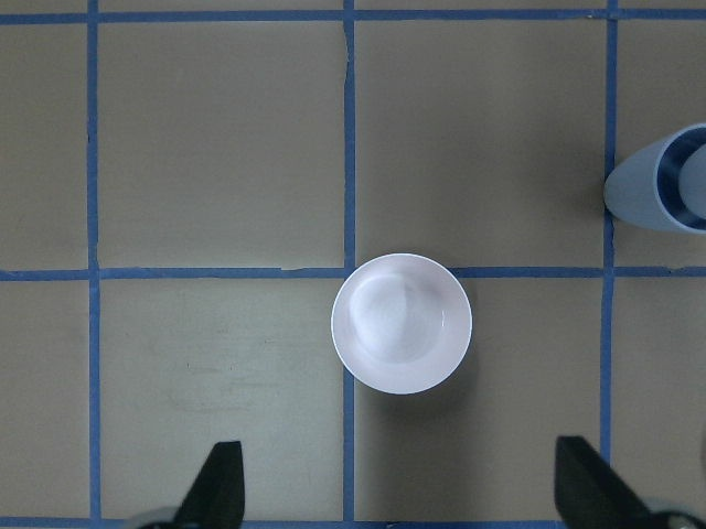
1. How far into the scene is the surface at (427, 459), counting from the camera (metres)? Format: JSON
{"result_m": 0.482}
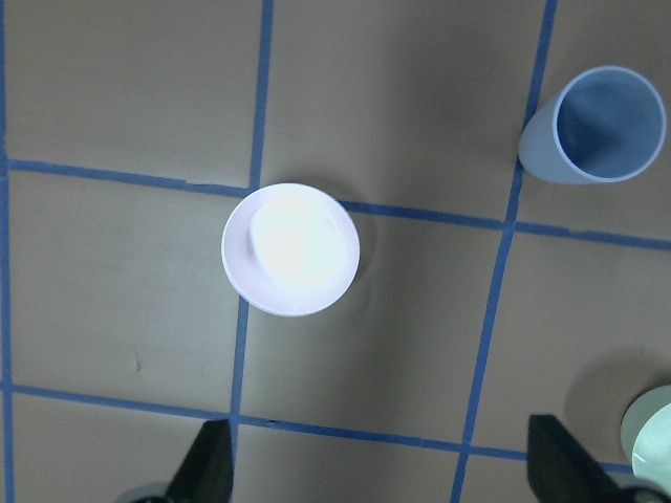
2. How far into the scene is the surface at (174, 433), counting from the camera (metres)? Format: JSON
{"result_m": 0.508}
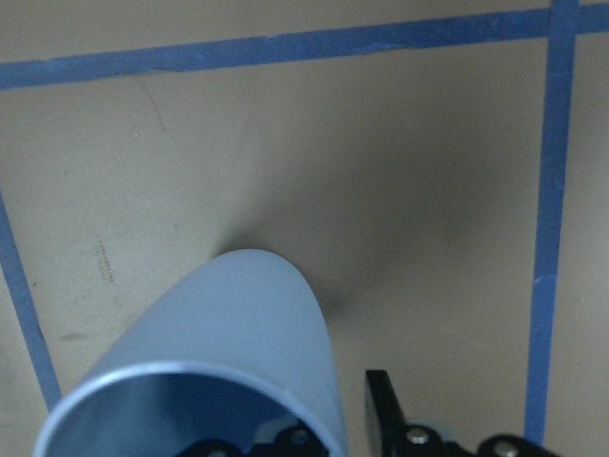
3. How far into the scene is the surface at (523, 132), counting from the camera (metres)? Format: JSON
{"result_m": 0.181}
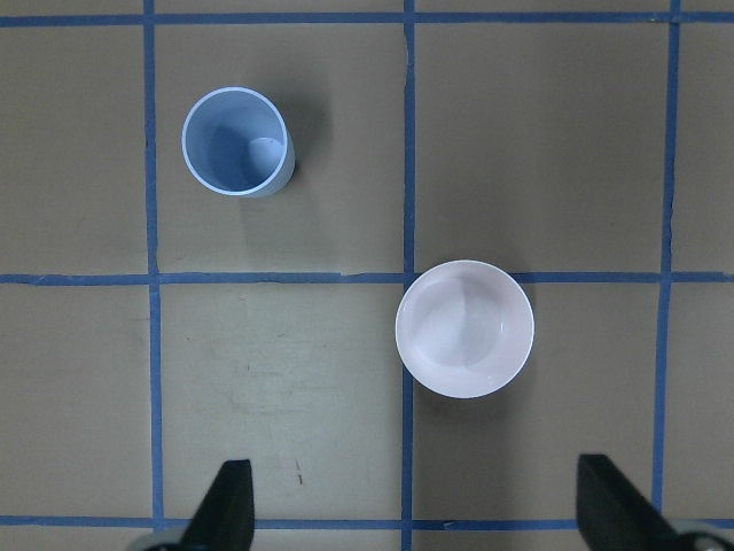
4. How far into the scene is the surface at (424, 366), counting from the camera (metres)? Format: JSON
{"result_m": 0.486}
